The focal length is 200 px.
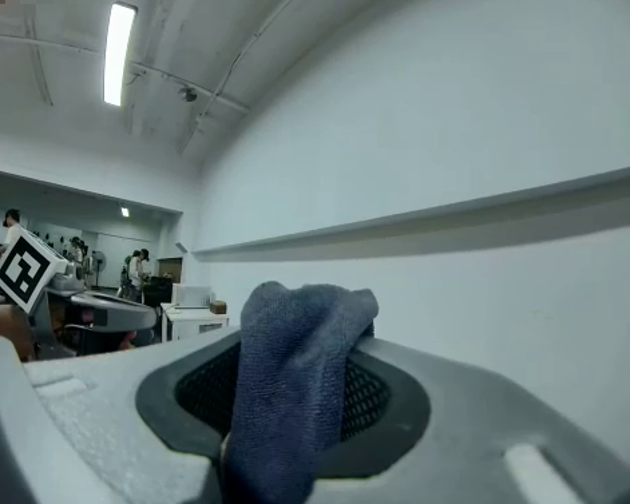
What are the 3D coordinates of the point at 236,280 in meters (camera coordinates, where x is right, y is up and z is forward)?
(-0.807, -0.302, 1.989)

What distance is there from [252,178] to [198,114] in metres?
1.397

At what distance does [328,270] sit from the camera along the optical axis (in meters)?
1.210

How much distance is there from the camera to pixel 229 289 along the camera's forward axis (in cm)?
208.0

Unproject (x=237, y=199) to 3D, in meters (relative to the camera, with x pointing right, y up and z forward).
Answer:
(-0.744, 0.498, 1.807)

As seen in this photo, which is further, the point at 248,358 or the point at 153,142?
the point at 153,142

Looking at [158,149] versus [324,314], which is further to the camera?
[158,149]

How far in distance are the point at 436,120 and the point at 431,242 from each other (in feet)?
1.686

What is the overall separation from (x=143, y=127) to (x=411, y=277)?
3.846 m

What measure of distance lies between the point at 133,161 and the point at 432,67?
3701 mm

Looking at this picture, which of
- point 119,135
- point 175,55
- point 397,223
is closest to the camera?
point 397,223

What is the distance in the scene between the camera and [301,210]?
1177 mm

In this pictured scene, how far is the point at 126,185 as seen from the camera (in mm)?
2119

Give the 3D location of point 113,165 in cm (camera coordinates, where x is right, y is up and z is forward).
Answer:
(-295.6, 122.2, 194.5)

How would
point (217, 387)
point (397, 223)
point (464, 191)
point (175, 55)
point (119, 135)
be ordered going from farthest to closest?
point (119, 135) > point (175, 55) > point (397, 223) > point (464, 191) > point (217, 387)

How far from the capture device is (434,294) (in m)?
0.814

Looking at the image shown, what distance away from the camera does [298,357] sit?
8.8cm

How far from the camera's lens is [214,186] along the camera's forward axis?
235.6cm

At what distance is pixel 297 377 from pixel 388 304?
0.954 m

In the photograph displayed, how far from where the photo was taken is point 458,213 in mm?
764

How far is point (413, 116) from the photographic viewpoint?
74.6cm

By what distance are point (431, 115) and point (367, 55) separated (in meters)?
0.683

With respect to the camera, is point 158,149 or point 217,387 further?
point 158,149
